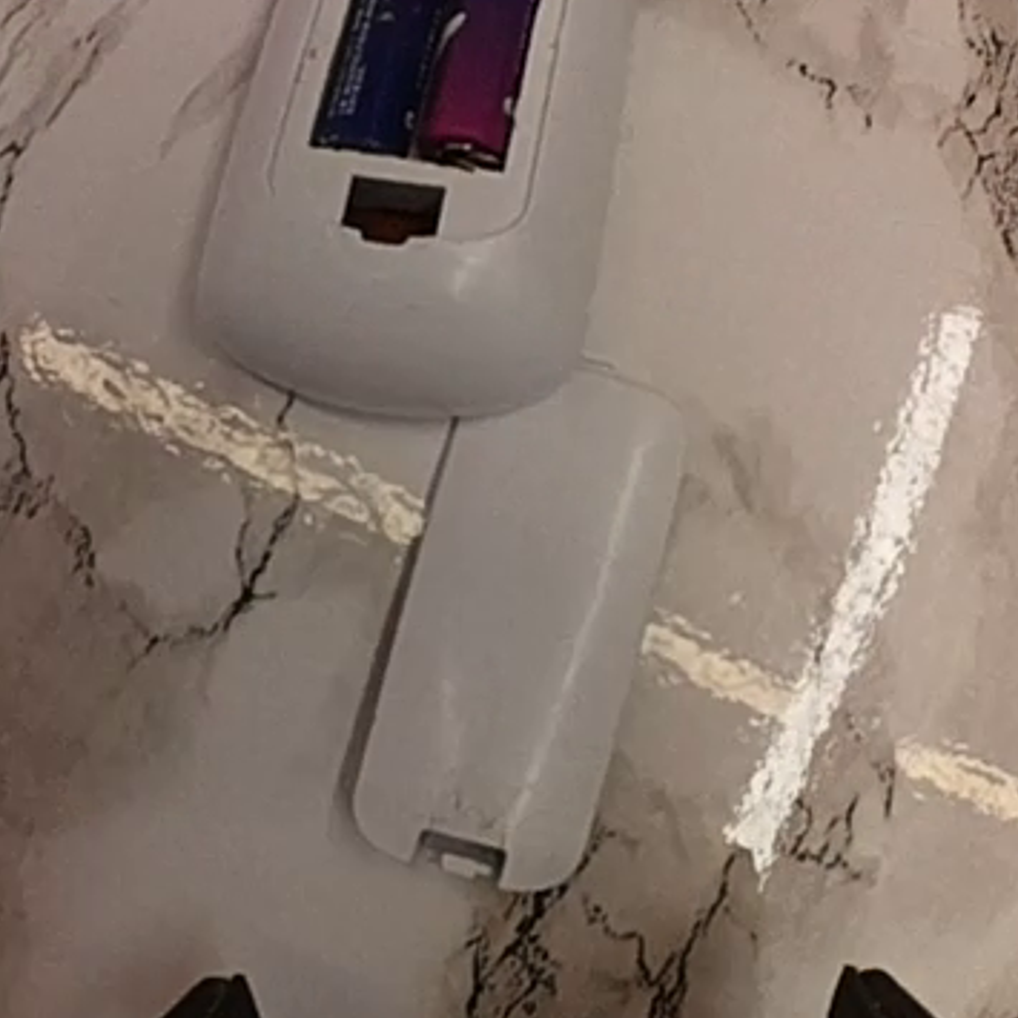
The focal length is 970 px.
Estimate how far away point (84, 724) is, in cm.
11.0
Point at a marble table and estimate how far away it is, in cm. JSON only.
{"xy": [979, 167], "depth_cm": 12.3}
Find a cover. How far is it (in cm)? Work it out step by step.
Pixel: (526, 623)
Edges: (455, 870), (589, 369)
Span in the image = sqrt((589 - 455)^2 + (870 - 369)^2) = 519 px
Real span: about 6.1 cm
Depth = focal length * real span / span in the image = 970 * 6.1 / 519 = 11.4 cm
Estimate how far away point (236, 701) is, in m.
0.112
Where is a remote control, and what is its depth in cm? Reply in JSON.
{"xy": [417, 291], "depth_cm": 9.6}
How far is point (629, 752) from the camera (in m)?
0.114
